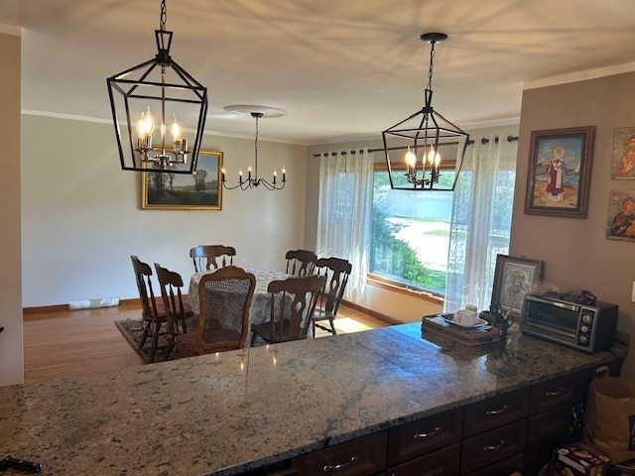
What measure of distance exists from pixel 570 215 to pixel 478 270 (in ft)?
6.23

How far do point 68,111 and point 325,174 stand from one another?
3.33m

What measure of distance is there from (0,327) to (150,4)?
1.75 metres

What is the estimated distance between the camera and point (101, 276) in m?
5.79

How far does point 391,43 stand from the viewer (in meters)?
2.25

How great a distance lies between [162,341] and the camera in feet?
14.9

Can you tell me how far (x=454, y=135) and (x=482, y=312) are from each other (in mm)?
1080

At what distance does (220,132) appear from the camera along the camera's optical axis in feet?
20.6

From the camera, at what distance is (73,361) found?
404 centimetres

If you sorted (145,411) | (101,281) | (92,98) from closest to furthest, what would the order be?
(145,411) → (92,98) → (101,281)

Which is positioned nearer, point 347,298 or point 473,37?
point 473,37

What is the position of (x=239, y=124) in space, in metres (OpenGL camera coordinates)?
(-0.94, 1.37, -5.48)

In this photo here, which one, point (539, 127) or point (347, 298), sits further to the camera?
point (347, 298)

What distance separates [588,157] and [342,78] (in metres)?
1.54

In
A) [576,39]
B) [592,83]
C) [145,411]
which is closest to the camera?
[145,411]

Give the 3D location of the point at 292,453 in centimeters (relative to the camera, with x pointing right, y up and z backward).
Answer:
(-7, -59, -126)

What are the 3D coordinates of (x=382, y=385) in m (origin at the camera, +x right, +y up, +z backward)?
(0.24, -0.55, -1.71)

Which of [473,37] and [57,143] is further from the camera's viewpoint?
[57,143]

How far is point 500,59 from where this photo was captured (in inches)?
95.3

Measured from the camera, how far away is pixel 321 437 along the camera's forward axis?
132 cm

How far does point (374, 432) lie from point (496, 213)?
3311 mm

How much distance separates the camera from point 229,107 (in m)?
4.24

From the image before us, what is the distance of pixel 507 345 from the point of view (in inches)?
91.1
